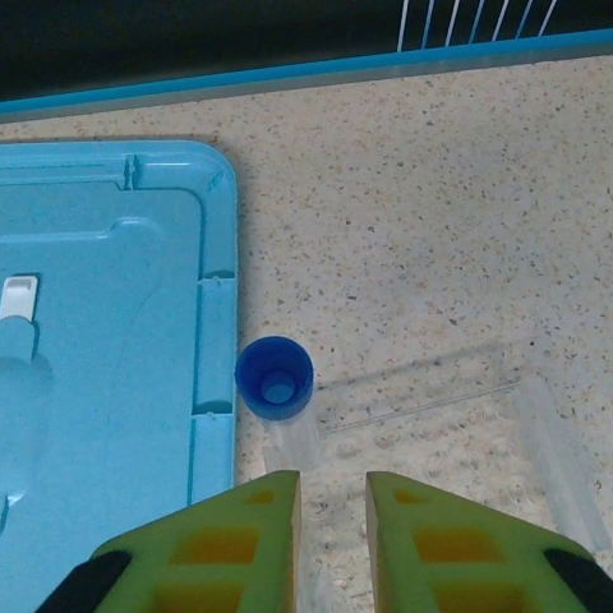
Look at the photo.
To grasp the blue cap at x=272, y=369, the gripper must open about 15 millimetres.
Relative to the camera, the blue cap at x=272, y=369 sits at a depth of 101 millimetres.
